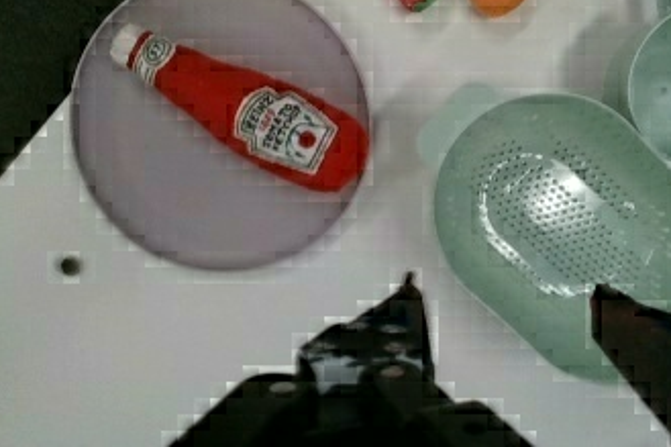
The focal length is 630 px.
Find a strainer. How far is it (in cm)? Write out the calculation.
Location: (582, 213)
Endpoints: (502, 317), (662, 156)
Span in pixels = sqrt((662 - 502)^2 + (317 - 156)^2) = 227 px
Real span ≈ 17.9 cm
Depth = focal length * real span / span in pixels = 630 * 17.9 / 227 = 49.7 cm
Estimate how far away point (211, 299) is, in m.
0.56
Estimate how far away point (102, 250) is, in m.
0.56
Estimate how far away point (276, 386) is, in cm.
10.3
